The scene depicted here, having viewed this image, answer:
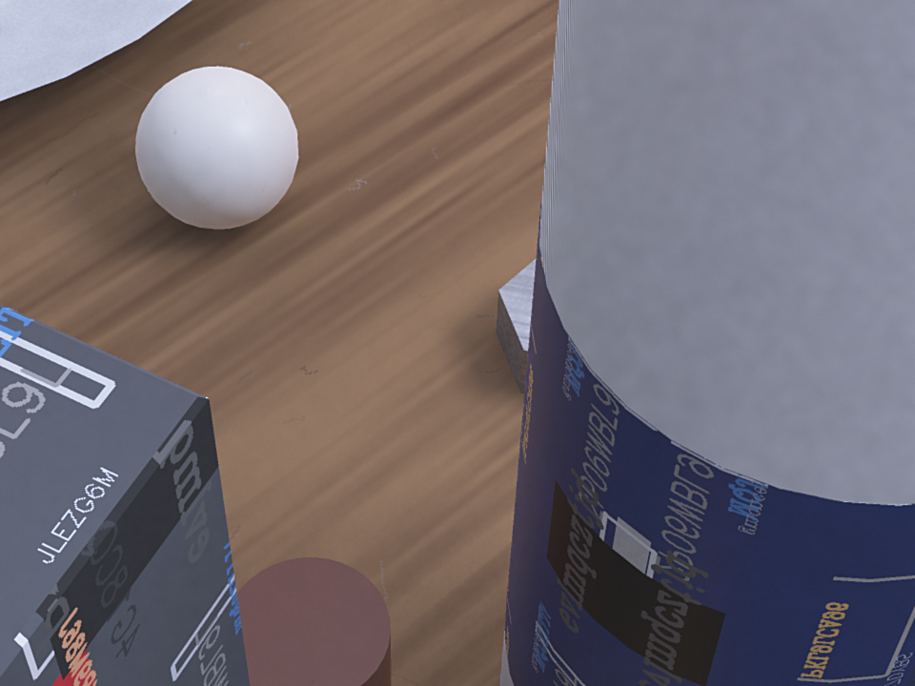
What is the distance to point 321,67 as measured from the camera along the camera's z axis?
50.6 cm

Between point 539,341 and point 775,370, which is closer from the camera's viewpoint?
point 775,370

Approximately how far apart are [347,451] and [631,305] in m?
0.204

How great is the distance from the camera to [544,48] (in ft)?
1.680

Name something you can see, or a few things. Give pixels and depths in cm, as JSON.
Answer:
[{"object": "ball", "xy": [216, 148], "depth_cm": 43.9}]

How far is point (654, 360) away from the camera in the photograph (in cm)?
23.6

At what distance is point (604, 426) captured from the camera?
25.6cm

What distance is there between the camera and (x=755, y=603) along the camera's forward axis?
0.263 metres

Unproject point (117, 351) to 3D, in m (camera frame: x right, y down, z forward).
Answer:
(-0.081, 0.002, 0.445)

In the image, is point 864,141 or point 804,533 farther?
point 804,533

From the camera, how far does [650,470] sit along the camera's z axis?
253 millimetres

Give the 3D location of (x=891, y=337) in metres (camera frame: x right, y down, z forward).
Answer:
(0.049, -0.001, 0.212)

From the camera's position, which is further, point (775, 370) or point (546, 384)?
point (546, 384)

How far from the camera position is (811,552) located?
0.250 m

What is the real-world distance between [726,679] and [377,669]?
0.264ft

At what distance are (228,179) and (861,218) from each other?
263mm

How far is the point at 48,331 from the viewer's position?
0.646 ft

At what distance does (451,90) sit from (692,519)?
265mm
